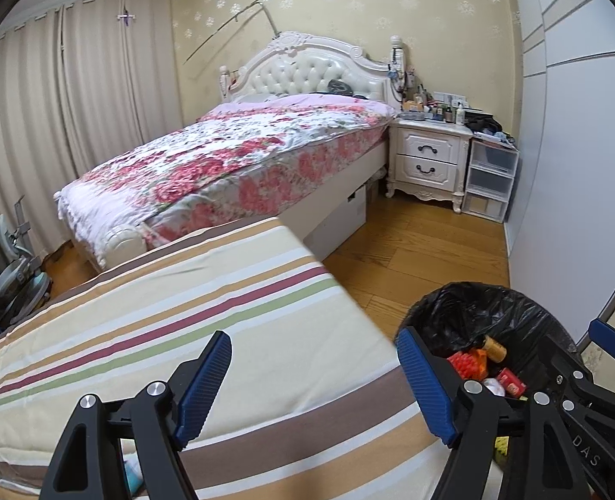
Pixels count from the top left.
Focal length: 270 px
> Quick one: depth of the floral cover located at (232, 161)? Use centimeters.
Around 69.5 cm.
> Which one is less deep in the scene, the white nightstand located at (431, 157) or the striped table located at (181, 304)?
It looks like the striped table is nearer.
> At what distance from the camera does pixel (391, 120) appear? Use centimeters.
Approximately 144.5 cm.
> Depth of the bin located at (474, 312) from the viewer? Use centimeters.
31.0 cm from the camera.
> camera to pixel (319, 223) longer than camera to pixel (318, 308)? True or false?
True.
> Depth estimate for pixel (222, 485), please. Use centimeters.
That's 10.9 cm.
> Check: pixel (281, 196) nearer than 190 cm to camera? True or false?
True.
